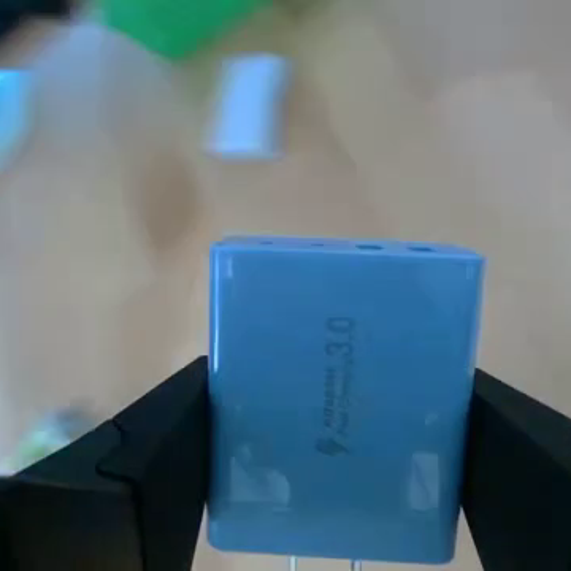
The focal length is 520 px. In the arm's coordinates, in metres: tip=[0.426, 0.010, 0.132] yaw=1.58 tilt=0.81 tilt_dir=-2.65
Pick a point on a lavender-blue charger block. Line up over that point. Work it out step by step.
Lavender-blue charger block: pixel (344, 398)
Spot straight below the gripper: (324, 380)
Error right in the picture: about 0.011 m
Error up in the picture: about -0.007 m
Picture right, in the arm's axes = (cos(yaw), sin(yaw)) = (cos(1.58), sin(1.58)) = (-0.009, 1.000)
Picture up, in the arm's axes = (-sin(yaw), cos(yaw)) = (-1.000, -0.009)
Move = error right * picture right + error up * picture up = 0.011 * (-0.009, 1.000) + (-0.007) * (-1.000, -0.009) = (0.007, 0.011) m
Goal = tip + move = (0.426, 0.010) + (0.007, 0.011) = (0.433, 0.021) m
Distance to move = sqrt(0.007^2 + 0.011^2) = 0.013 m
Already lined up (within 0.02 m)? 0.013 < 0.02, so yes
